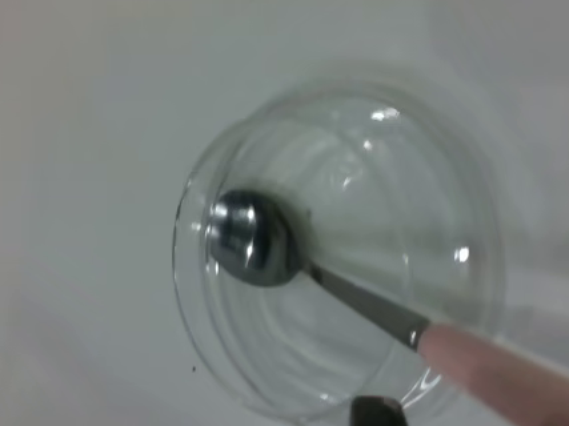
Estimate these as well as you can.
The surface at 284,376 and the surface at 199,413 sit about 0.038 metres from each other.
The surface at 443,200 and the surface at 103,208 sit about 0.129 metres from each other.
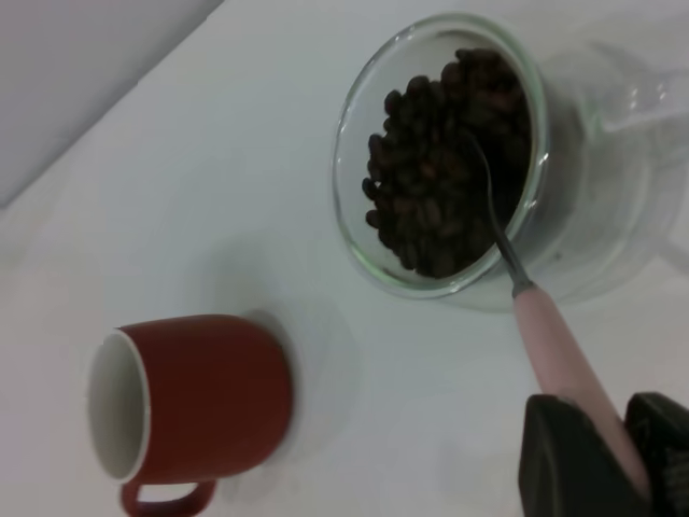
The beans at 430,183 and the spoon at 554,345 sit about 0.083 metres from each other.
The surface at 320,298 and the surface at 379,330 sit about 0.047 metres from each other.
